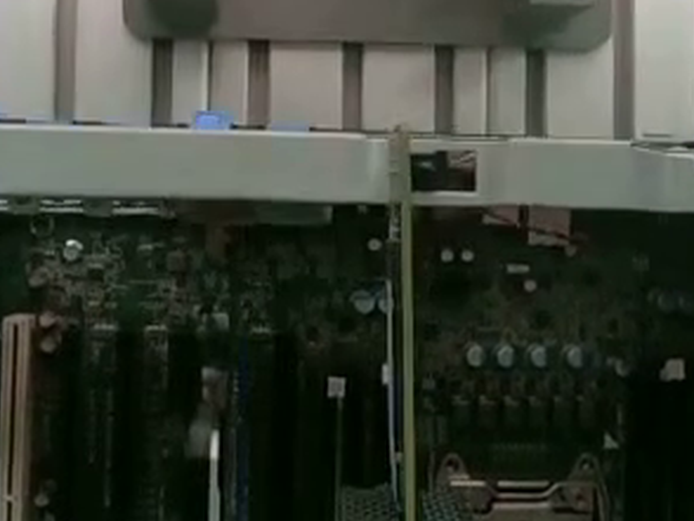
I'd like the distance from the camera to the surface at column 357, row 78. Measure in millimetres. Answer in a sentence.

It's about 391 mm away.

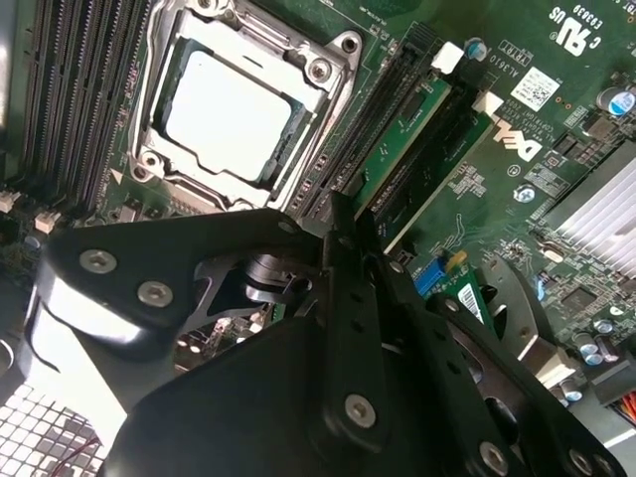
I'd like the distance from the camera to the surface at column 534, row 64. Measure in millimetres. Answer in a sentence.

It's about 139 mm away.

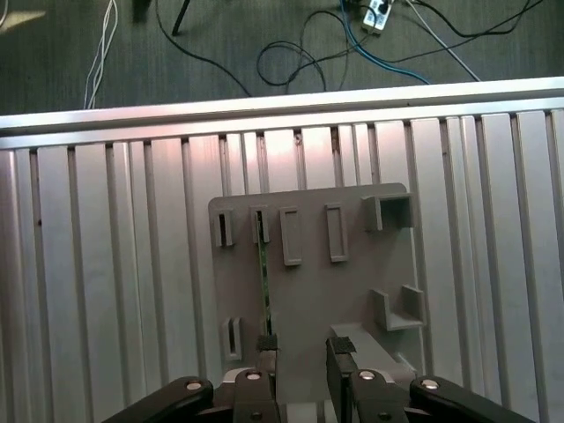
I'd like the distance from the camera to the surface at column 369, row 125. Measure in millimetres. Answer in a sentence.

It's about 377 mm away.

